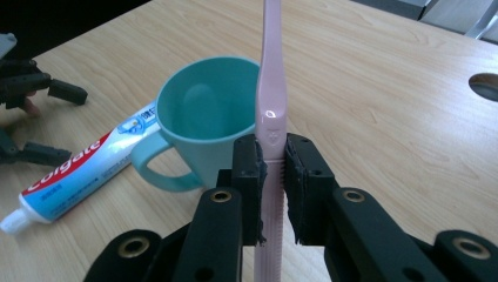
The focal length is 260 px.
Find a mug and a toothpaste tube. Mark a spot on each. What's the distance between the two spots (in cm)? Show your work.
Mug: pixel (206, 96), depth: about 22.6 cm
Toothpaste tube: pixel (76, 179), depth: about 23.7 cm
Offset across the image: about 14.4 cm
Depth offset = 23.7 - 22.6 = 1.1 cm
Total distance = sqrt(offset across the image^2 + depth offset^2) = sqrt(14.4^2 + 1.1^2) = 14.4 cm
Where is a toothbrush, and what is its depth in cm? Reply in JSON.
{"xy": [271, 89], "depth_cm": 8.7}
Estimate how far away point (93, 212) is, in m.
0.248
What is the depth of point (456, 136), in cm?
25.8
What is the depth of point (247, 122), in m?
0.245
